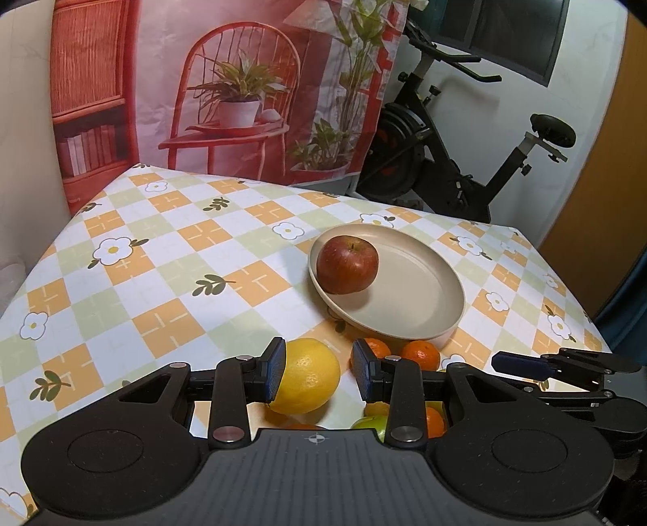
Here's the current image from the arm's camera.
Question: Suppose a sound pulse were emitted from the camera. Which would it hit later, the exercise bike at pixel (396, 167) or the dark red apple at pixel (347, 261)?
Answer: the exercise bike

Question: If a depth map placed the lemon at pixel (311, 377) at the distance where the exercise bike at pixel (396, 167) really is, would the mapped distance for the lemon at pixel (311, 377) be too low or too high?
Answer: too high

